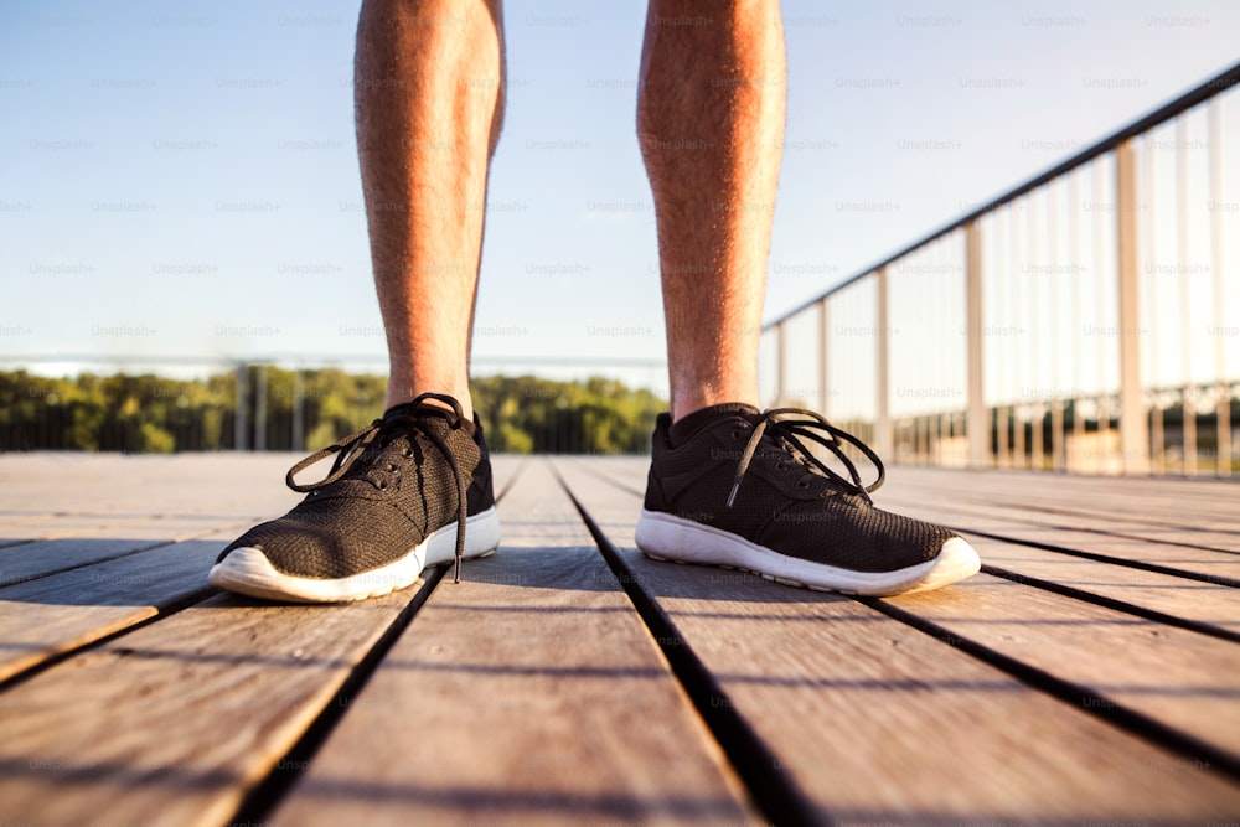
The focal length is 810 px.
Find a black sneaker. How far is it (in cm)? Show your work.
Pixel: (785, 506)
Edge pixels: (651, 461), (976, 570)
Apparent size = √((976 − 651)² + (570 − 461)²) = 343 px
Actual size ≈ 28.6 cm
Depth = focal length × actual size / apparent size = 810 × 28.6 / 343 = 67.5 cm
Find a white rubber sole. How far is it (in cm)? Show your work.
Pixel: (794, 568)
Edge pixels: (635, 538), (975, 573)
Apparent size = √((975 − 635)² + (573 − 538)²) = 342 px
Actual size ≈ 27.2 cm
Depth = focal length × actual size / apparent size = 810 × 27.2 / 342 = 64.4 cm
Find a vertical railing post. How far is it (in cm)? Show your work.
Pixel: (1218, 288)
Edge pixels: (1214, 102), (1225, 474)
Apparent size = √((1225 − 1214)² + (474 − 102)²) = 372 px
Actual size ≈ 86.8 cm
Depth = focal length × actual size / apparent size = 810 × 86.8 / 372 = 189.0 cm
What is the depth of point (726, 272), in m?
0.788
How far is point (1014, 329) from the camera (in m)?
2.500
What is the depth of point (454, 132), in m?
0.786
